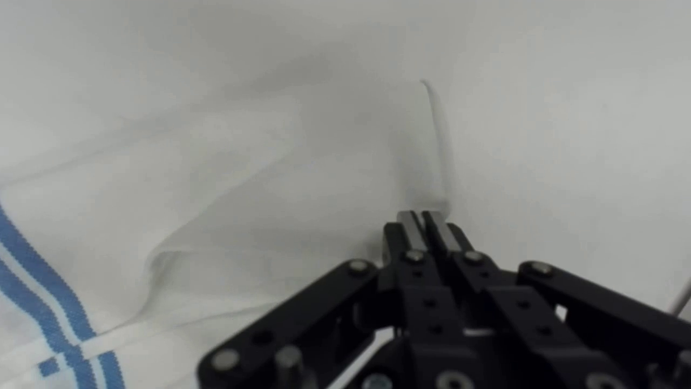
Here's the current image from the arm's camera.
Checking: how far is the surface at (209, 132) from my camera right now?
227mm

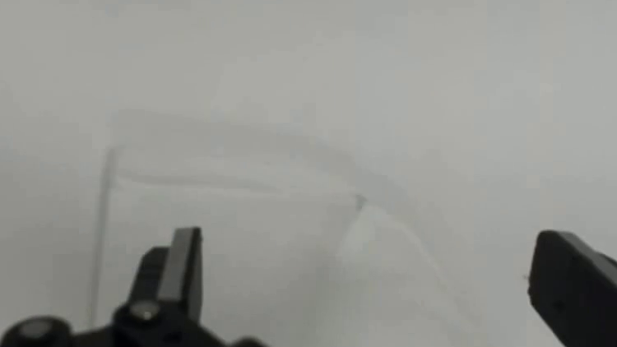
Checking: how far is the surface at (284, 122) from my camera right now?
272mm

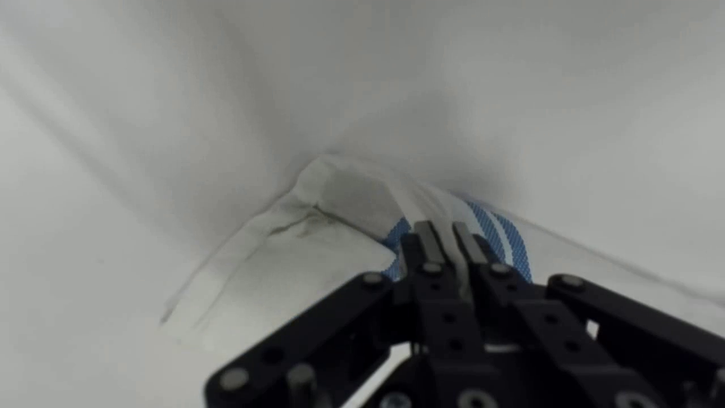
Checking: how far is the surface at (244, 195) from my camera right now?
216mm

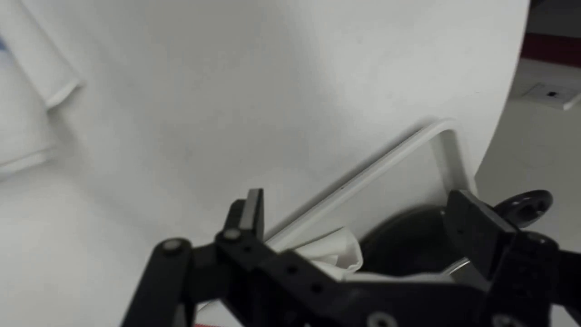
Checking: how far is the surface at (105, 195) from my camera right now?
312mm

